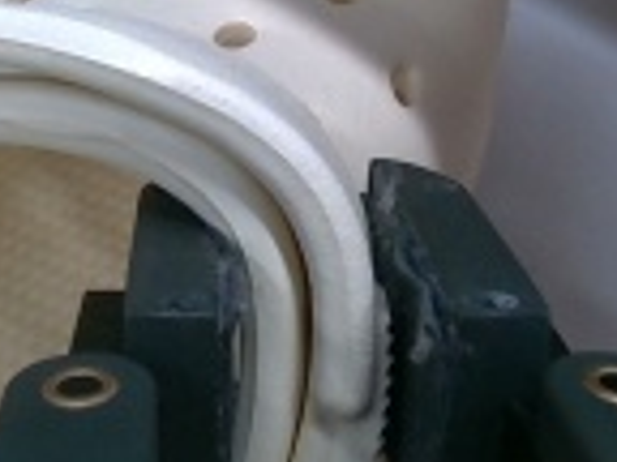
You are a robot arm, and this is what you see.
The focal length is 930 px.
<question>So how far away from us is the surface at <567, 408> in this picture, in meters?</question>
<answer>Approx. 0.072 metres</answer>
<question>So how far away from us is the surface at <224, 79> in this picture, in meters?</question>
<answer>Approx. 0.089 metres</answer>
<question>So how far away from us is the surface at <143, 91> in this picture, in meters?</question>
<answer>Approx. 0.087 metres</answer>
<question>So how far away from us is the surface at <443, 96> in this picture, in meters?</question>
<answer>Approx. 0.167 metres</answer>
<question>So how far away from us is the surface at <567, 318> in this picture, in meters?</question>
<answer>Approx. 0.213 metres</answer>
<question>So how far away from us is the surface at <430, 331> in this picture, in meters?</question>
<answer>Approx. 0.081 metres</answer>
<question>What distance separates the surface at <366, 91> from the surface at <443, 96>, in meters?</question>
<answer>Approx. 0.023 metres</answer>
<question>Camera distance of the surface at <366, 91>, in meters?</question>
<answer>Approx. 0.149 metres</answer>
